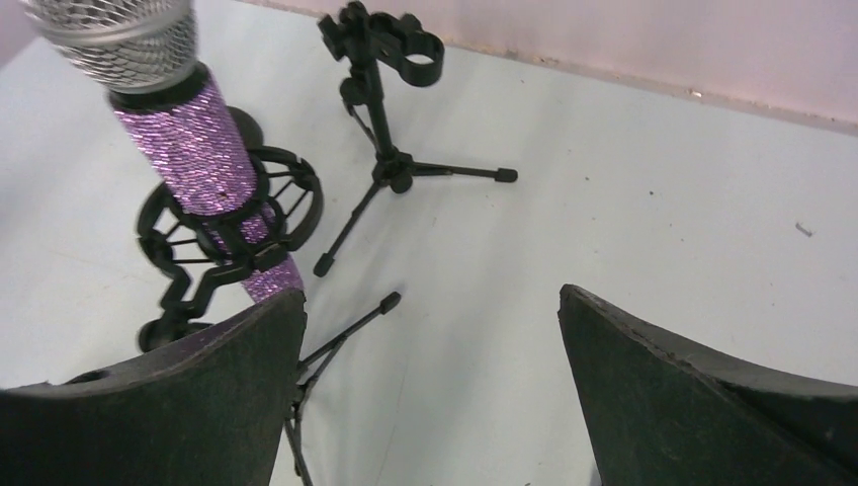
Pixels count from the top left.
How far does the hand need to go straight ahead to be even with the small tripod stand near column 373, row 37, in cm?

Around 18.8 cm.

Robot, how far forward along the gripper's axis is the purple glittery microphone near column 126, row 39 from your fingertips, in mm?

Around 65 mm.

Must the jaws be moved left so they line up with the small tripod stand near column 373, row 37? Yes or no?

Yes.

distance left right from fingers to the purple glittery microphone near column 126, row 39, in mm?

Left: 103 mm.

